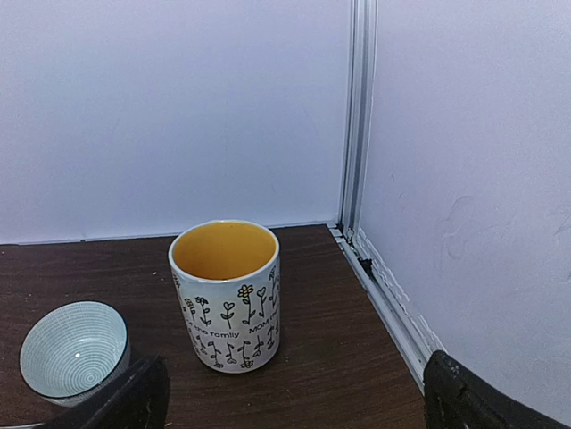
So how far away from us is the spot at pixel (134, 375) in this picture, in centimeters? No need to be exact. 7 cm
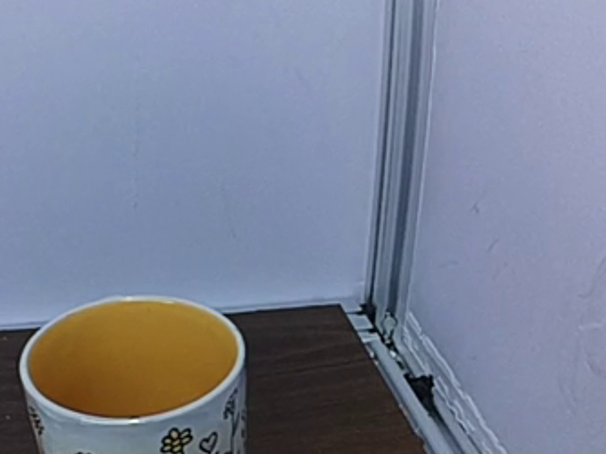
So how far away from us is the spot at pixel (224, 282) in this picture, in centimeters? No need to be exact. 51 cm
